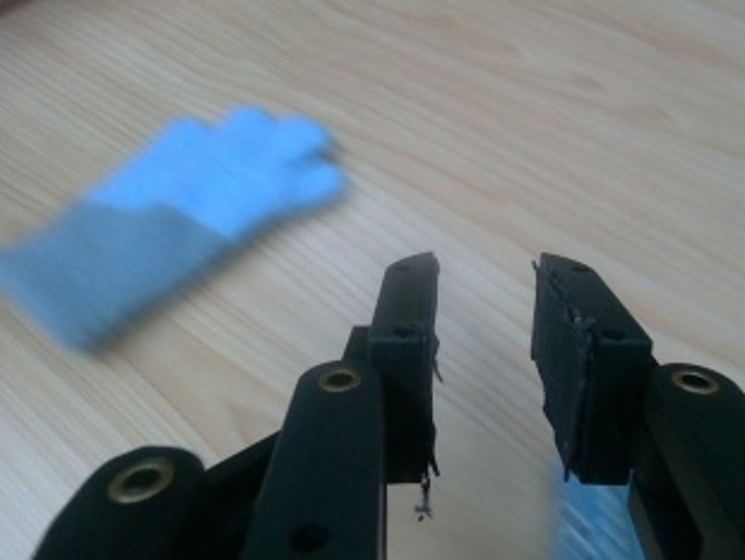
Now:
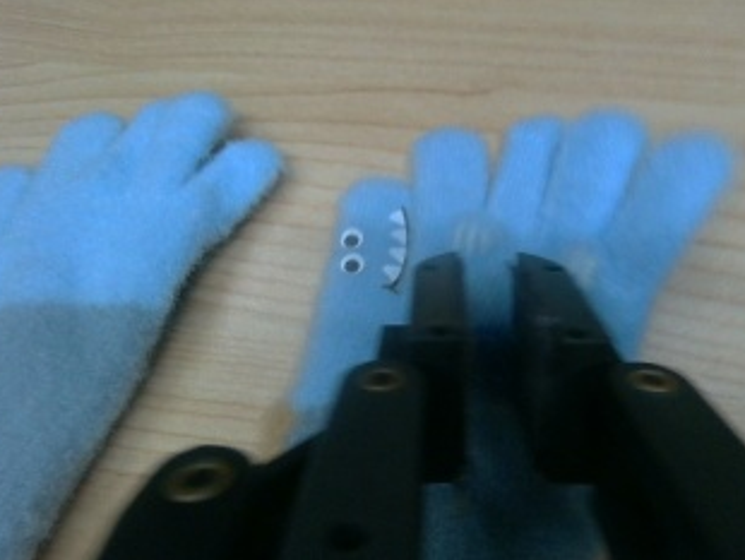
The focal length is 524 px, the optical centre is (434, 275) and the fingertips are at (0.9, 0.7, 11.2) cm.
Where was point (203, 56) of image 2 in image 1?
[339, 96]
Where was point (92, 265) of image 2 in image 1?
[211, 199]
